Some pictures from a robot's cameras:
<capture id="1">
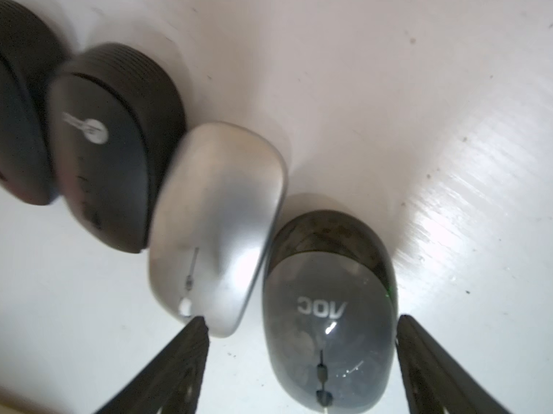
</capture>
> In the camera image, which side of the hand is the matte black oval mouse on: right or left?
left
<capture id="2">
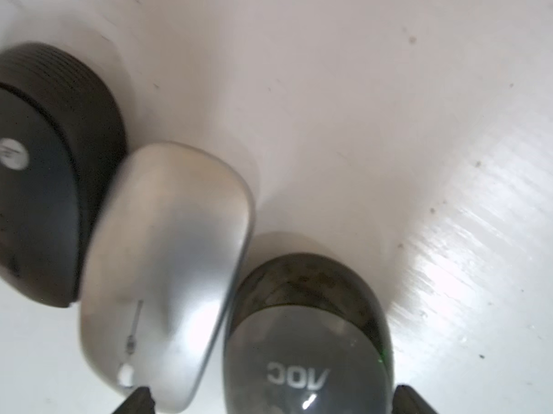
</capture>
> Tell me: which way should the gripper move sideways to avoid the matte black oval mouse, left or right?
right
